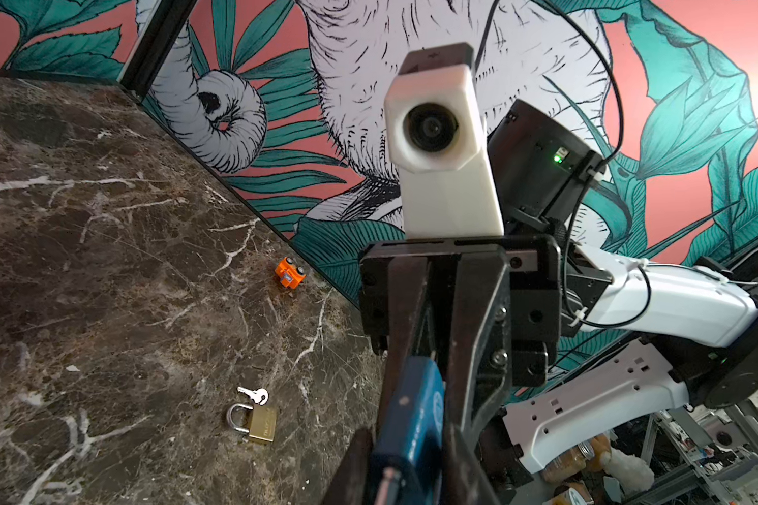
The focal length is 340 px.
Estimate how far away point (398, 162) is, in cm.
14.7
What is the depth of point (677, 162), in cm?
59.3
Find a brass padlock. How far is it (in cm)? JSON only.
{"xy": [260, 427], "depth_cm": 35.7}
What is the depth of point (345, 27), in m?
0.58
